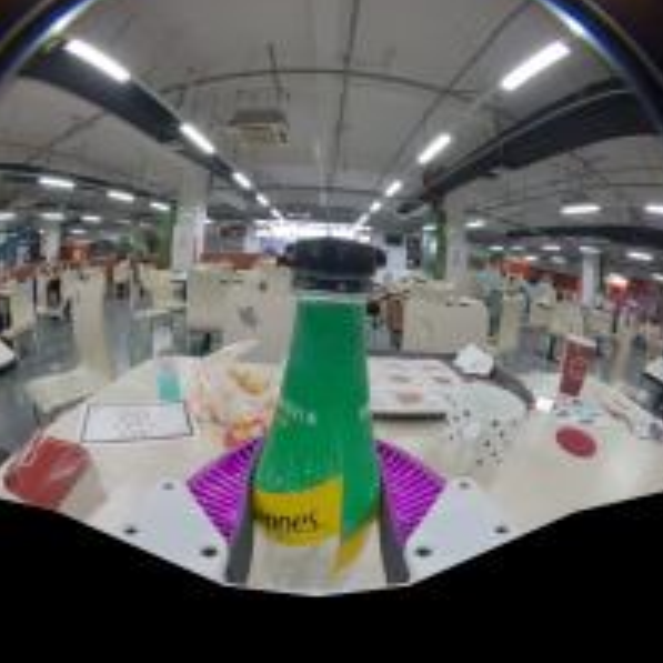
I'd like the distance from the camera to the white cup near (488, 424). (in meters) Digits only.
0.244
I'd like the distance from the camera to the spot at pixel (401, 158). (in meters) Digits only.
5.241
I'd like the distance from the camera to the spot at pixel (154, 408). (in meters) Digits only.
0.346
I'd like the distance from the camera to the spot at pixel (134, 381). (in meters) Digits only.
0.412
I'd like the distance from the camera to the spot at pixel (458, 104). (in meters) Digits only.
2.854
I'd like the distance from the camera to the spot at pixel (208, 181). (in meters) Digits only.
6.241
